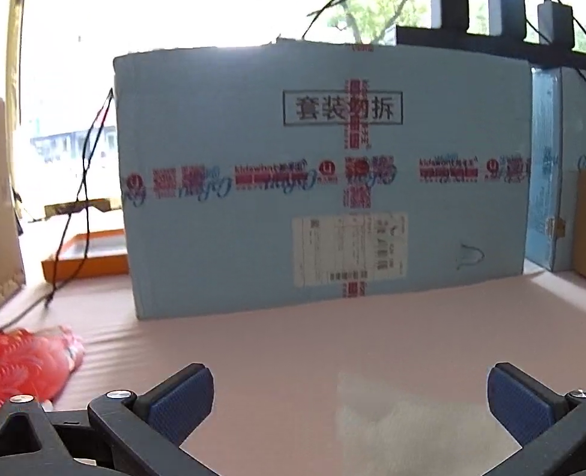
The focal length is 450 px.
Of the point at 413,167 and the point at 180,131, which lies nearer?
the point at 180,131

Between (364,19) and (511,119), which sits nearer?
(511,119)

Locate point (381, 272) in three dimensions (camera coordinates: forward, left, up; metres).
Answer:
(0.496, -0.099, -0.038)

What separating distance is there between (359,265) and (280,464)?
0.919 ft

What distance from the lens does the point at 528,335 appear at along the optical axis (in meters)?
0.373

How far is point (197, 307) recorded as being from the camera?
0.470 metres

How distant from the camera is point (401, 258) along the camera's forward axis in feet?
1.628

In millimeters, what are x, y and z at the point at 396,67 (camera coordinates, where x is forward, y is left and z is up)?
(450, -107, 185)

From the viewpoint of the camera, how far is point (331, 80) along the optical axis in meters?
0.444

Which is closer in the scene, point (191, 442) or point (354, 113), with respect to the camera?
point (191, 442)

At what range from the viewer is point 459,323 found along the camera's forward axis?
0.412 m

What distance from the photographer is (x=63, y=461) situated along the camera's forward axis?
6.5 cm

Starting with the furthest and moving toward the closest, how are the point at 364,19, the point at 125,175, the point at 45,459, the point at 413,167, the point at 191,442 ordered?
the point at 364,19 → the point at 413,167 → the point at 125,175 → the point at 191,442 → the point at 45,459

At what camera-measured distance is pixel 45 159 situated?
2.435 meters

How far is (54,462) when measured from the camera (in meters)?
0.064

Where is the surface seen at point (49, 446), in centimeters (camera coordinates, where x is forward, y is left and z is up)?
(7.0, 4.8, -3.8)

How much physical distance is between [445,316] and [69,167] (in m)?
2.602

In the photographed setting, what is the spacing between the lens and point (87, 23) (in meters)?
2.381

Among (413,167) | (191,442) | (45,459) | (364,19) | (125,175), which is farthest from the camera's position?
(364,19)

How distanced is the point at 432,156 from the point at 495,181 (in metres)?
0.089

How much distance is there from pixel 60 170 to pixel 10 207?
219.6cm

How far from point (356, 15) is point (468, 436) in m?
3.338

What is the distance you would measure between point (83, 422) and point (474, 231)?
49.3cm
